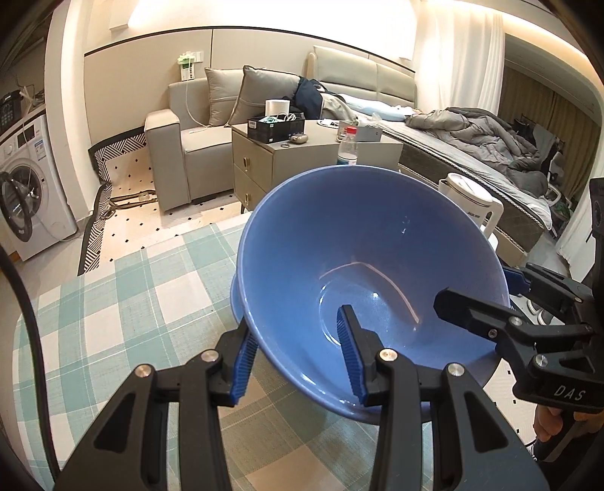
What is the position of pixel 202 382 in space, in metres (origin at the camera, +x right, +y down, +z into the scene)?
(-0.032, 0.043, 0.062)

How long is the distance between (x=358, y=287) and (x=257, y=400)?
6.72 inches

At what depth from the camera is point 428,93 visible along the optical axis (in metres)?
2.272

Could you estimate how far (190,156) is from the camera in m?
1.040

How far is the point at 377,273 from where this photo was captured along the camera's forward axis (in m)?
0.190

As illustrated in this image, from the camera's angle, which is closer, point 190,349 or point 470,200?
point 190,349

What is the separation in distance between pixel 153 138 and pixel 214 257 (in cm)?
92.0

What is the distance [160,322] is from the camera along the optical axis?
0.271 metres

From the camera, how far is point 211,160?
1119 millimetres

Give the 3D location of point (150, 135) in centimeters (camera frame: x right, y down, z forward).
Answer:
(-71.1, -54.9, 83.2)

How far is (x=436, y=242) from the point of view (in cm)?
16.1

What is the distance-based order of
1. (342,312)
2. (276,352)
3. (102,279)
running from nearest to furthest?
1. (276,352)
2. (342,312)
3. (102,279)

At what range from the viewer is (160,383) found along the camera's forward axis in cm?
6.2

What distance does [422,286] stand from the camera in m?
0.168

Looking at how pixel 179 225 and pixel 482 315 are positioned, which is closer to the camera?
pixel 482 315

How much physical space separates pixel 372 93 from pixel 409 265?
2682 mm

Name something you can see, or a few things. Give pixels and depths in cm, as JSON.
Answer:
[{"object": "large blue bowl", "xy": [378, 257], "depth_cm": 18.9}, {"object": "bed", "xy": [472, 144], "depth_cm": 141.2}, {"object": "sofa", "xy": [189, 144], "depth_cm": 108.9}, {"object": "green-and-white checked cloth", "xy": [125, 302], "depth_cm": 28.0}, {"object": "grey nightstand", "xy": [264, 166], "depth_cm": 75.1}]

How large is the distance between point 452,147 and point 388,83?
1.383 m
